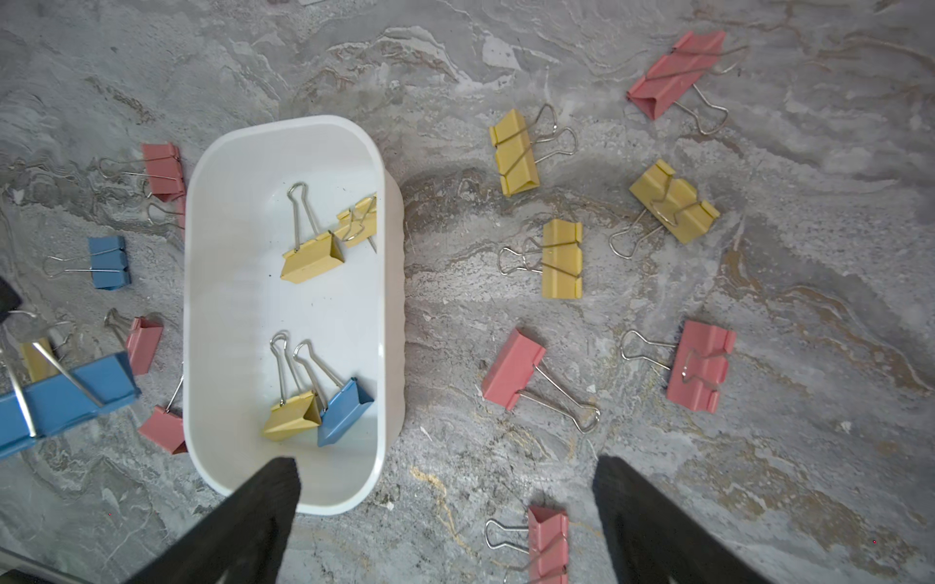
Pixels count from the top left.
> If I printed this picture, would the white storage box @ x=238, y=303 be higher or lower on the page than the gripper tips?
Higher.
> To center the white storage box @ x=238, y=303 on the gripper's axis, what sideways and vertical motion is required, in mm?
182 mm left / 49 mm down.
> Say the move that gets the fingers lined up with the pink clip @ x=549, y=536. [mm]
68 mm right / 156 mm down.
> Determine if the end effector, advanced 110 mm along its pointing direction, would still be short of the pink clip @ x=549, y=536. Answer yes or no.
No.
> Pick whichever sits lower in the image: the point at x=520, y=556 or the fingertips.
The point at x=520, y=556.
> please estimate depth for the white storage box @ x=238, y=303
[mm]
281 mm.
